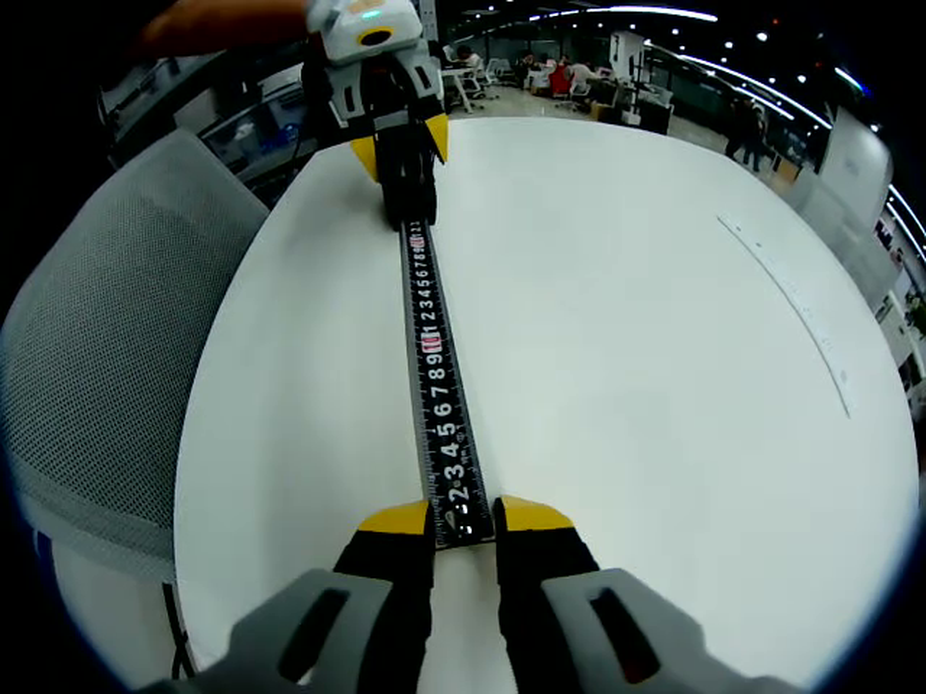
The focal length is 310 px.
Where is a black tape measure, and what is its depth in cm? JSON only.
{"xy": [449, 456], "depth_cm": 12.8}
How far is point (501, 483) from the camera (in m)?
0.133
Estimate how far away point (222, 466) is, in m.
0.137
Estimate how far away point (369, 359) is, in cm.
17.5
